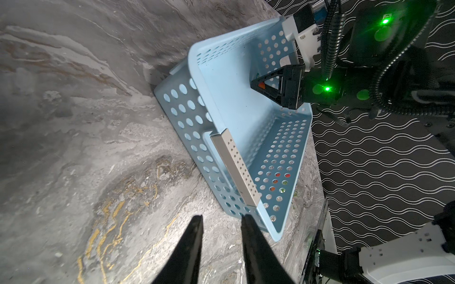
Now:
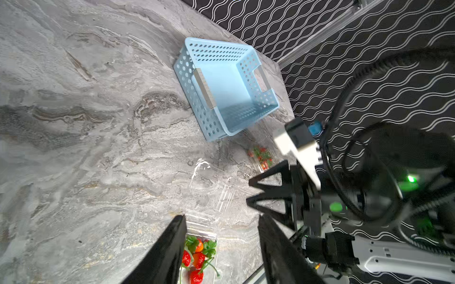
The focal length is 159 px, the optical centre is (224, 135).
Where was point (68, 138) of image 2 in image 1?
out of view
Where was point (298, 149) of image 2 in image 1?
moved
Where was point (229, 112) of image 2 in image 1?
[249, 138]
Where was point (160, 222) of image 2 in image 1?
out of view
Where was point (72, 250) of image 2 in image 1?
out of view
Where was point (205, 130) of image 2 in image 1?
[225, 205]
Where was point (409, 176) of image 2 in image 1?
moved
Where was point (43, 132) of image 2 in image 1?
out of view
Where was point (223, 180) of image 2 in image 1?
hidden
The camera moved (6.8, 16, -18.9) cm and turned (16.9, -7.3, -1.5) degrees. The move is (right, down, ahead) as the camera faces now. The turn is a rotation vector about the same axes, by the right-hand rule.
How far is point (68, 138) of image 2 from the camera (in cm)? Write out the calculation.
Match in image 1: out of view, so can't triangulate
Depth by eye ≈ 22.2 cm
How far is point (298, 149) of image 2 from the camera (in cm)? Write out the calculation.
Match in image 1: it moved, so can't triangulate
Depth by eye ≈ 21.6 cm
